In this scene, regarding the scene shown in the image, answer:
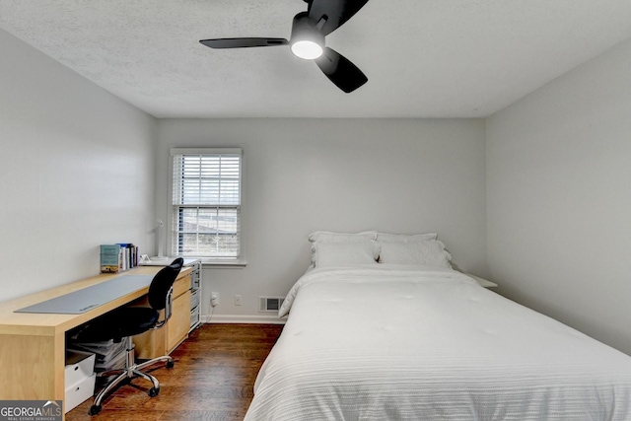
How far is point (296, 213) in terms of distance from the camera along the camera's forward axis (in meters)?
3.42

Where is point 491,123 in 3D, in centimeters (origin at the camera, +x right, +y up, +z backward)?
(203, 100, -331)

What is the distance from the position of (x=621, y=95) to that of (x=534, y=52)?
2.00ft

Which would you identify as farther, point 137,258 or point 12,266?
point 137,258

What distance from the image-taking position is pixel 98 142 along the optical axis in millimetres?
2578

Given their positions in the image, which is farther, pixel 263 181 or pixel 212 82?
pixel 263 181

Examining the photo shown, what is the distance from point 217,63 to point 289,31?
700 mm

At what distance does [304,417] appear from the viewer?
43.4 inches

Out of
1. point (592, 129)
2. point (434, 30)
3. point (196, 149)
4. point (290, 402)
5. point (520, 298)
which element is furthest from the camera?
point (196, 149)

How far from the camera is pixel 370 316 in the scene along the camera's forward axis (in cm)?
167

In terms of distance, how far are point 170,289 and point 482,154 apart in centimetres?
358

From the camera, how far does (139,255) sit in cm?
307

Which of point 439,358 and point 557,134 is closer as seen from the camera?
point 439,358

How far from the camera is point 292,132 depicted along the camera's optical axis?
344 centimetres

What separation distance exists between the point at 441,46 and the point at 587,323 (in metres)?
2.30

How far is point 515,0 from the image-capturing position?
1540 mm

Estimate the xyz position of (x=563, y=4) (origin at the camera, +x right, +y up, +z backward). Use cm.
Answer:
(136, 113, -157)

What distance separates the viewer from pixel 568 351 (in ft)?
4.18

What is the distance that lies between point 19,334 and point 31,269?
27.0 inches

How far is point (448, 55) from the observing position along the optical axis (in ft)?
6.84

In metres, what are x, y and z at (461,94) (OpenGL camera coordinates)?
(1.40, 1.11, -2.73)

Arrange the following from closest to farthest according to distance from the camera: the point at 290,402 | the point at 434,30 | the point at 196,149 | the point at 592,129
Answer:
1. the point at 290,402
2. the point at 434,30
3. the point at 592,129
4. the point at 196,149

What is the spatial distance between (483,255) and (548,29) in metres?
2.39
